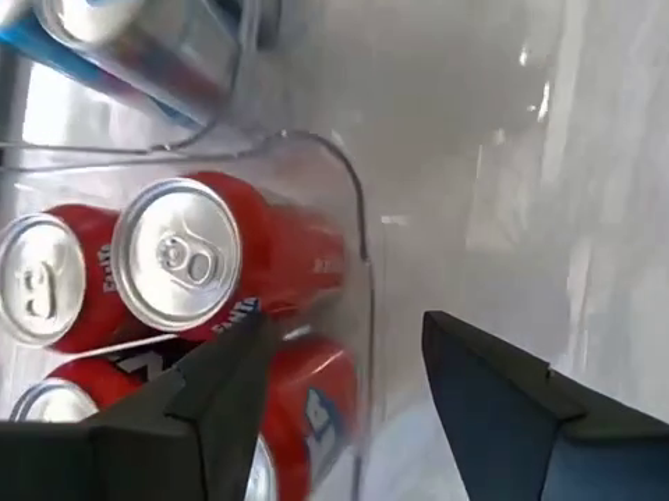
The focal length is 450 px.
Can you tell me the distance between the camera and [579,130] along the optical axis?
0.241m

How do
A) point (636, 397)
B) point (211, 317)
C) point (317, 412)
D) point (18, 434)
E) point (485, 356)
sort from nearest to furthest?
point (18, 434), point (485, 356), point (211, 317), point (317, 412), point (636, 397)

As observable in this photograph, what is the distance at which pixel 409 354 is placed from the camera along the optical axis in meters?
0.264

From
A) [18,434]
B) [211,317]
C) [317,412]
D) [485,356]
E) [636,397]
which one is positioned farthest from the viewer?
[636,397]

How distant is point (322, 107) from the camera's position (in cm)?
28.1

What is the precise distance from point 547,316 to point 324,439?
142mm

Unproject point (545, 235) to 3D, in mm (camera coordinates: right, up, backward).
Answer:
(112, 8, -245)

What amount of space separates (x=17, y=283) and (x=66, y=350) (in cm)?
3.7

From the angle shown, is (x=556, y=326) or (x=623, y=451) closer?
(x=623, y=451)

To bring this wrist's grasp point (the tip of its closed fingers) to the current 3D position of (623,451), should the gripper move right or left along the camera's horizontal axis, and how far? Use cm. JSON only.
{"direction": "right", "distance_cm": 2.6}

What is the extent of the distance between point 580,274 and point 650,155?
6.8 centimetres

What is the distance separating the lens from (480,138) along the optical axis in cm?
25.5

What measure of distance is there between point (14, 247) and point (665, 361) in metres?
0.307

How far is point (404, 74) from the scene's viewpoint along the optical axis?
26.7 cm

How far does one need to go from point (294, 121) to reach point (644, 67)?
0.189 meters

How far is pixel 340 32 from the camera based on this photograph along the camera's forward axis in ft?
0.912

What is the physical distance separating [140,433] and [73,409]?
0.158m

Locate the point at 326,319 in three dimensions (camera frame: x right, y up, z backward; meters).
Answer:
(-0.005, -0.042, -0.278)

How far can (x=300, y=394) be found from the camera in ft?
0.554

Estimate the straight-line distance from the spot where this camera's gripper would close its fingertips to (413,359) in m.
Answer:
0.165

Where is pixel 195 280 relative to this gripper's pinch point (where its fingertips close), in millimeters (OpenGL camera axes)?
(-54, 9, -47)

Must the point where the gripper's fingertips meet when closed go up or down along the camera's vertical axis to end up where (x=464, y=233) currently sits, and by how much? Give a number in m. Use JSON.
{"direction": "up", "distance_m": 0.030}

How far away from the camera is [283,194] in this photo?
0.288 m

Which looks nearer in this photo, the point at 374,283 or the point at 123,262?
the point at 123,262

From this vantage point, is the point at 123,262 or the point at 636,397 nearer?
the point at 123,262

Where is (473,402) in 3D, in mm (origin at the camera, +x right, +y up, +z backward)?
(25, -27, -81)

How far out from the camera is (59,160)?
0.341 meters
